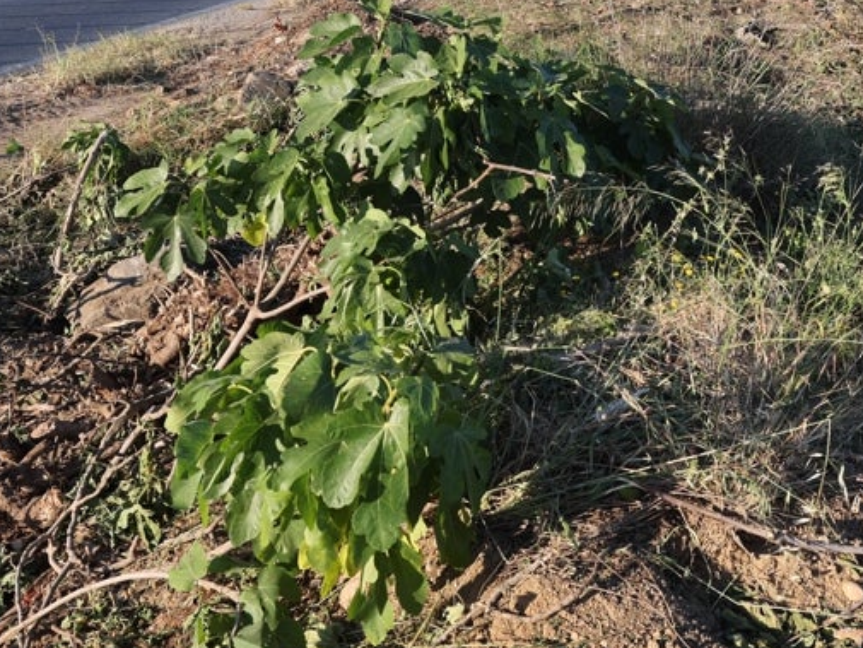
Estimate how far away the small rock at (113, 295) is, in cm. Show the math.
Endpoints: (75, 333), (150, 263)
Real size ≈ 38.8 cm
Size in pixels = √((150 - 75)² + (333 - 263)²) = 103 px
Focal length ≈ 1220 px
Distance = focal length · real size / size in pixels = 1220 · 38.8 / 103 = 459.6 cm
